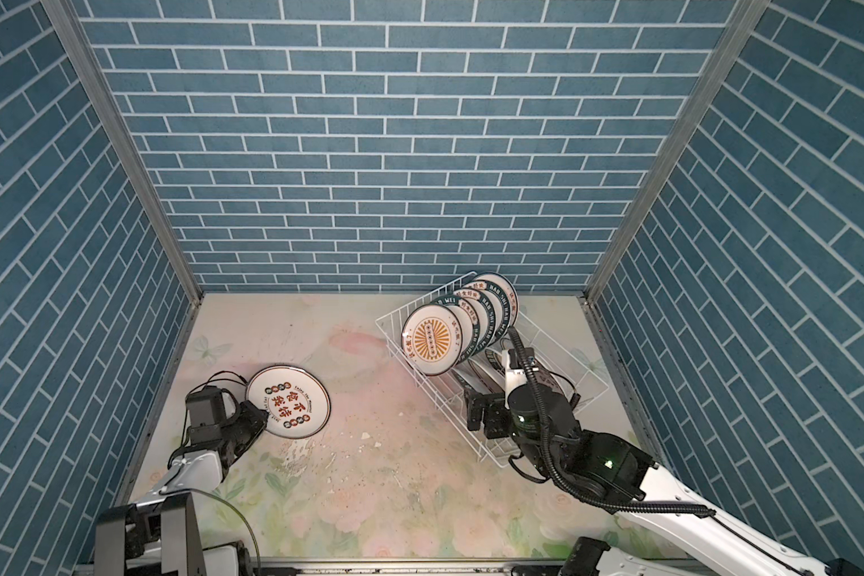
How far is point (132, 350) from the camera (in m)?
0.954
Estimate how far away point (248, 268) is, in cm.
120.2
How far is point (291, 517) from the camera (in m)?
0.838
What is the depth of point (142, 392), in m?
1.008
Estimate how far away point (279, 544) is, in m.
0.806
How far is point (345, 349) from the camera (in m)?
1.113
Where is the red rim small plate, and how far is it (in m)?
(512, 294), 1.029 m
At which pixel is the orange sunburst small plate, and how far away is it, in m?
(432, 337), 1.036 m
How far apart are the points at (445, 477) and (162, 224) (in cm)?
91.8
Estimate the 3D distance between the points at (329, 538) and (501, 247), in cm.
83.9
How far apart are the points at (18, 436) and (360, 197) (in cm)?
80.6
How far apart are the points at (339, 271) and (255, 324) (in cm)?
28.4
